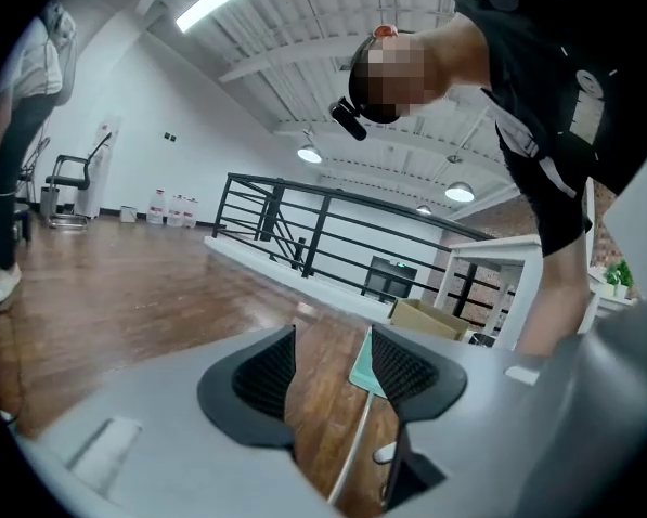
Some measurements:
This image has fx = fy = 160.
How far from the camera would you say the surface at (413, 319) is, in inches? 32.4 inches
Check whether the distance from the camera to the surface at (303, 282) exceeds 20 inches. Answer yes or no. Yes
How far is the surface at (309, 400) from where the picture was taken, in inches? 18.0 inches
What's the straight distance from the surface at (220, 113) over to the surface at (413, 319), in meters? 3.917 meters
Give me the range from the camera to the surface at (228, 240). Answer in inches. 75.4 inches
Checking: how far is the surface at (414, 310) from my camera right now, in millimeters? 821 millimeters
